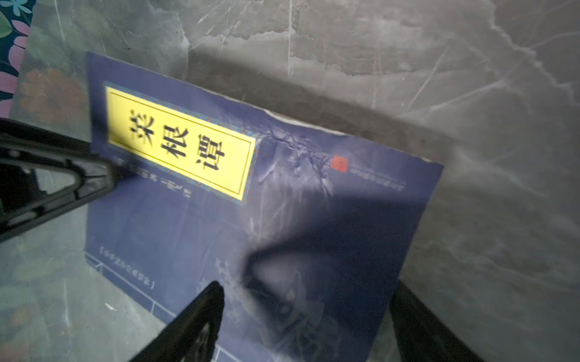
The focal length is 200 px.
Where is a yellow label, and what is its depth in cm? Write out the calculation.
Location: (198, 148)
Opposite edges: (165, 167), (184, 113)
Span in pixels = sqrt((184 - 165)**2 + (167 - 113)**2) = 57 px
True span ~ 3.1 cm
Distance from the camera = focal length * true span / span in pixels = 200 * 3.1 / 57 = 10.9 cm
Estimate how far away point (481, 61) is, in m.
0.094
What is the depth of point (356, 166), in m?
0.087
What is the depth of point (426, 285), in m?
0.094
